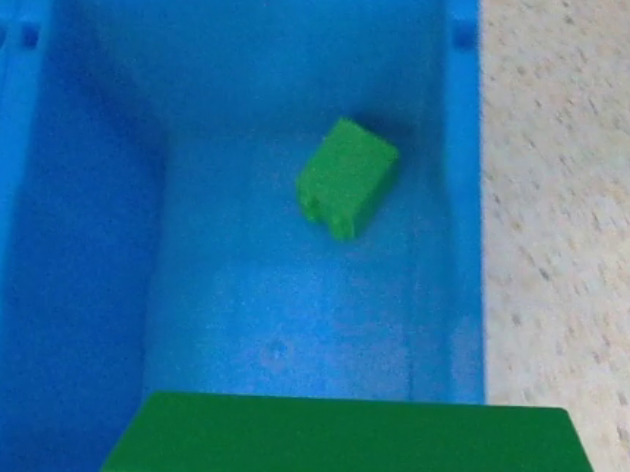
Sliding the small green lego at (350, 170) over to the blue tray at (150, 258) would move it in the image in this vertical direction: down.
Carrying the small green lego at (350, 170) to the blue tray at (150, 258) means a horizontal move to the left in the frame.
